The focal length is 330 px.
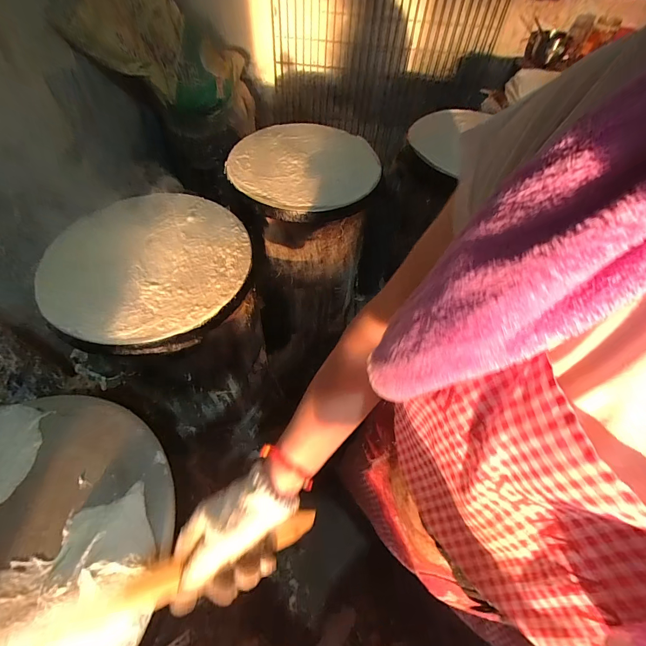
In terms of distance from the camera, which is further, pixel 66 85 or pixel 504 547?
pixel 66 85

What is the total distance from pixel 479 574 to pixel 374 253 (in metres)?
0.940

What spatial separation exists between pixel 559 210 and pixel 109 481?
0.531m

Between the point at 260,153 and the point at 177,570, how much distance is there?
89.2 centimetres

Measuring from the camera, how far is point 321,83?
82.55 inches

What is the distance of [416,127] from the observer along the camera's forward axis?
105.8 centimetres

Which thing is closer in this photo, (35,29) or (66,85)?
(35,29)

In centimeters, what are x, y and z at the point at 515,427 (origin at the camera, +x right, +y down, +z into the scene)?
(10.8, 5.9, 18.8)

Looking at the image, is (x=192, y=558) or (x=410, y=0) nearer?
(x=192, y=558)

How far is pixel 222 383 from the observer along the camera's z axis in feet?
2.642

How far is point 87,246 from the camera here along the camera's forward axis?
0.618 meters

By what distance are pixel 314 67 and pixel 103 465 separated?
232.8 cm

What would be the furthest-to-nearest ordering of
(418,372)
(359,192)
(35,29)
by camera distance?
(35,29) → (359,192) → (418,372)

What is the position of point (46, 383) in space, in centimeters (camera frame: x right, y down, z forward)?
(-68.7, 15.1, 82.8)

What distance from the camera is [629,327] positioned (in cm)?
15.6

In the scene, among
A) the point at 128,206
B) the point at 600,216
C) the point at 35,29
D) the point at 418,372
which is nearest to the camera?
the point at 600,216

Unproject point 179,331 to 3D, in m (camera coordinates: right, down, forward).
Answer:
(-0.244, 0.015, 0.566)

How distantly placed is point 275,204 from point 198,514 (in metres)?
0.642

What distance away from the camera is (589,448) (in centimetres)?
15.3

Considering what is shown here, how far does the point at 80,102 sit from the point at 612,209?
156.7 cm

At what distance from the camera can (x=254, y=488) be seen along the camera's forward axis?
34.2 centimetres

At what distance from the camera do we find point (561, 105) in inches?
7.47

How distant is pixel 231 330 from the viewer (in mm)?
701
